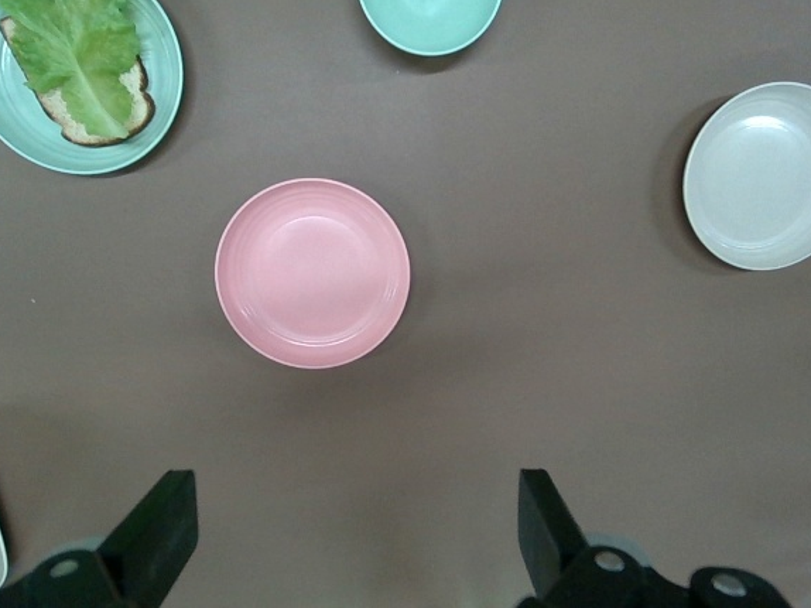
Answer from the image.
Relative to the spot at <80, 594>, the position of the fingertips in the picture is higher.
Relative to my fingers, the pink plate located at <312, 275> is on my left.
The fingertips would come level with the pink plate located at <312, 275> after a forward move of 0.42 meters.
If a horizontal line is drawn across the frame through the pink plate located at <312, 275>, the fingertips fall below it.
